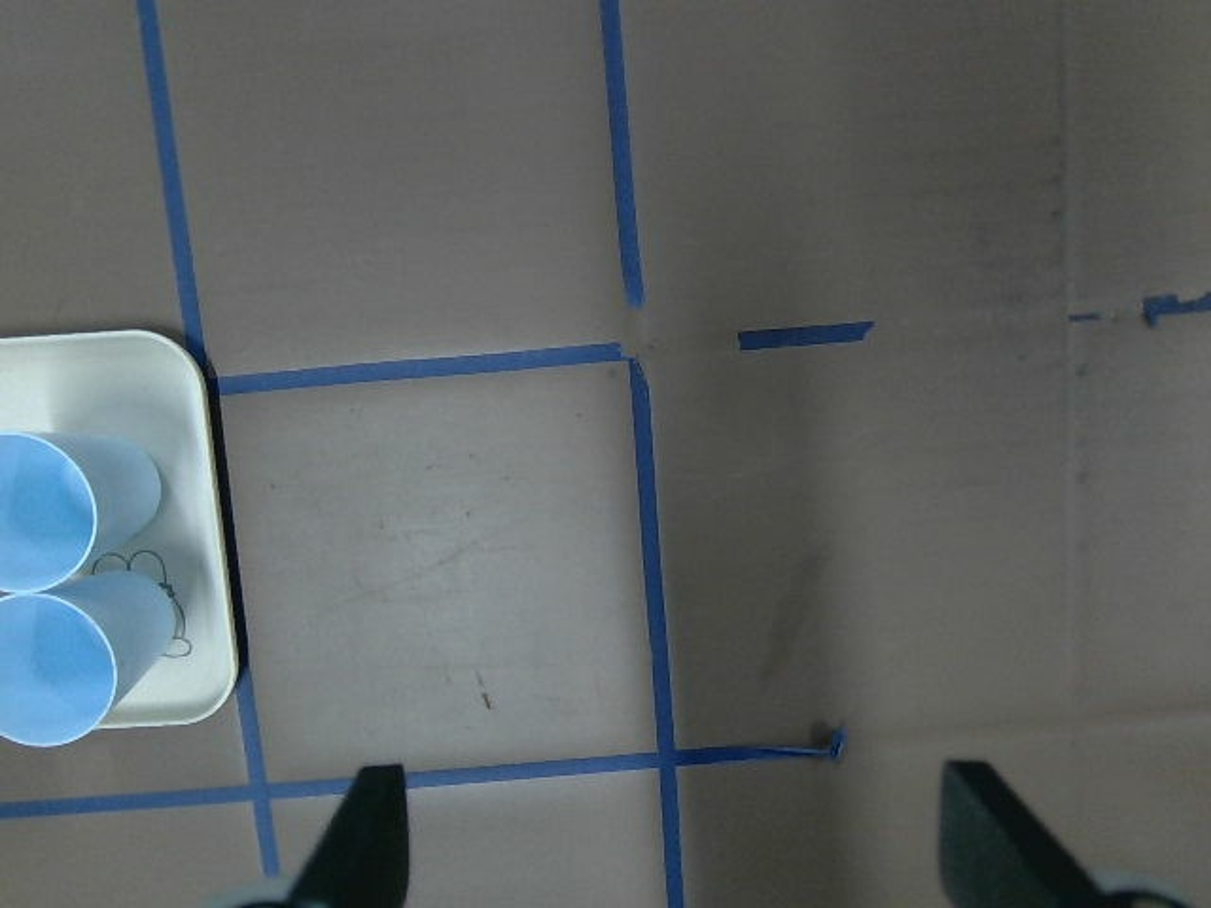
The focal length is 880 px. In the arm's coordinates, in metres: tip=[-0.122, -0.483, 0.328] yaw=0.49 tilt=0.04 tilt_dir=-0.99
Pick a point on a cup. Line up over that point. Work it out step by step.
Cup: pixel (82, 642)
Going straight down, the gripper lands at: (630, 476)
Gap right in the picture ~ -0.289 m
Gap up in the picture ~ -0.078 m
Picture right, in the arm's axes = (cos(yaw), sin(yaw)) = (cos(0.49), sin(0.49)) = (0.882, 0.471)
Picture up, in the arm's axes = (-sin(yaw), cos(yaw)) = (-0.471, 0.882)
Move = gap right * picture right + gap up * picture up = -0.289 * (0.882, 0.471) + (-0.078) * (-0.471, 0.882) = (-0.218, -0.205) m
Goal = tip + move = (-0.122, -0.483) + (-0.218, -0.205) = (-0.340, -0.688) m
Length of the move = sqrt((-0.218)**2 + (-0.205)**2) = 0.299 m
Lined up before the move (within 0.02 m)? 0.299 >= 0.02, so no
